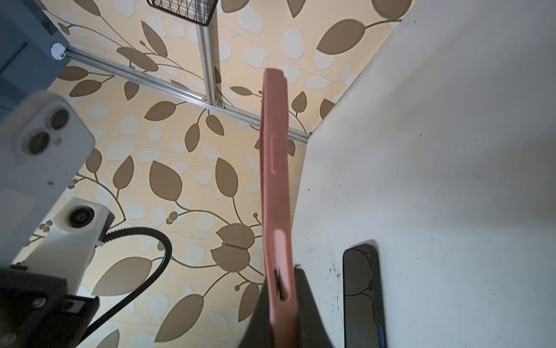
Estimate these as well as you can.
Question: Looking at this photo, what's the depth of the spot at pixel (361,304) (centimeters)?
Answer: Depth: 26.2 cm.

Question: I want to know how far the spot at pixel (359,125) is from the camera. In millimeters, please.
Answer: Estimated at 425 mm.

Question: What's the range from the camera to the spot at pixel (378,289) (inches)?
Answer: The depth is 9.8 in.

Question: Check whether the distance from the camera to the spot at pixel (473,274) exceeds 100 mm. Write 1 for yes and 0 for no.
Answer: 1

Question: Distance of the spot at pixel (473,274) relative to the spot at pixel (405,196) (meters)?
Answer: My estimate is 0.102 m.

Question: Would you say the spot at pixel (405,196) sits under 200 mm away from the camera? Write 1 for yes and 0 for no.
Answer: 0

